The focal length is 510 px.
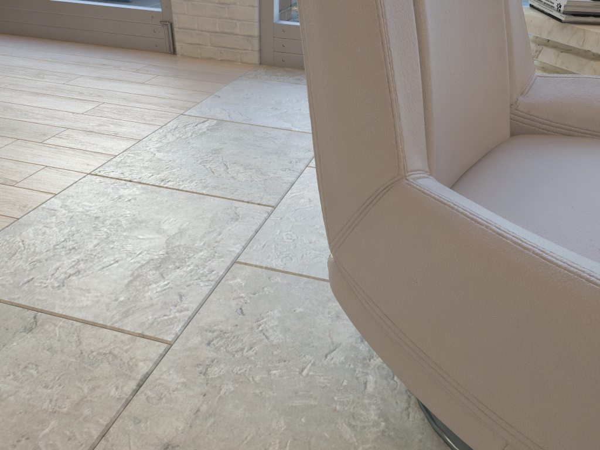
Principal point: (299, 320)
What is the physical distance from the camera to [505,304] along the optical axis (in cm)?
54

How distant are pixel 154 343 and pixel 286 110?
66.2 inches

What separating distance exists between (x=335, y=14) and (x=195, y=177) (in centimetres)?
127

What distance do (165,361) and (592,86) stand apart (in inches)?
41.4

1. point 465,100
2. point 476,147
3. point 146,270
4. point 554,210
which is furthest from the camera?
point 146,270

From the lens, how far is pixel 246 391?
3.42 feet

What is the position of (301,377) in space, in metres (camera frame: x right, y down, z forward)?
(0.00, 0.12, 1.08)

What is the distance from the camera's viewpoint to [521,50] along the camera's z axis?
101 centimetres

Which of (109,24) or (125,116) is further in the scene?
(109,24)

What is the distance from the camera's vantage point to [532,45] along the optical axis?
185cm

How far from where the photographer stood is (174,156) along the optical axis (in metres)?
1.96

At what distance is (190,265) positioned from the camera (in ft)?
4.55

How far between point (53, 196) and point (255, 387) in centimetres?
109

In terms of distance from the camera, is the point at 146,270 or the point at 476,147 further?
the point at 146,270

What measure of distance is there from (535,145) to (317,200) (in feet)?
2.67

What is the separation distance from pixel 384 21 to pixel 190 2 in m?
2.86

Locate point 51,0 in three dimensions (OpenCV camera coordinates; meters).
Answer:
(-1.57, -2.01, 3.21)

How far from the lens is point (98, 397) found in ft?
3.33

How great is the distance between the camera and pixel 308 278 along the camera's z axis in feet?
4.50

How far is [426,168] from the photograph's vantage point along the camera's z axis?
0.72m

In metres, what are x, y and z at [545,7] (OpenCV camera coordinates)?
(0.84, -1.08, 1.76)

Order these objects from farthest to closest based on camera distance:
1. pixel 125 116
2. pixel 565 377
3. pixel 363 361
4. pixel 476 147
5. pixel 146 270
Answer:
pixel 125 116, pixel 146 270, pixel 363 361, pixel 476 147, pixel 565 377

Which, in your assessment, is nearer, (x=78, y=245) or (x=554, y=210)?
(x=554, y=210)
